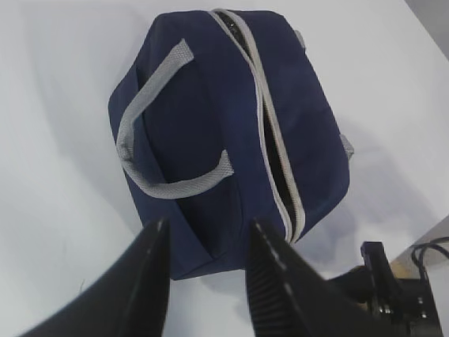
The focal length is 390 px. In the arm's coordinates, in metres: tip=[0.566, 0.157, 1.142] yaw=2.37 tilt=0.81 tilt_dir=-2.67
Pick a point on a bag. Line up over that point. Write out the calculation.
Bag: at (186, 119)
Spot straight below the gripper: (102, 287)
Gap right in the picture ≈ 0.040 m
Gap up in the picture ≈ 0.132 m
Picture right, in the arm's axes = (cos(yaw), sin(yaw)) = (cos(2.37), sin(2.37)) = (-0.717, 0.697)
Picture up, in the arm's axes = (-sin(yaw), cos(yaw)) = (-0.697, -0.717)
Move = gap right × picture right + gap up × picture up = 0.040 × (-0.717, 0.697) + 0.132 × (-0.697, -0.717) = (-0.121, -0.067) m
New position = tip + move = (0.566, 0.157) + (-0.121, -0.067) = (0.445, 0.090) m
Distance to move = √((-0.121)² + (-0.067)²) = 0.138 m
Lined up already (within 0.02 m)? 0.138 ≥ 0.02, so no
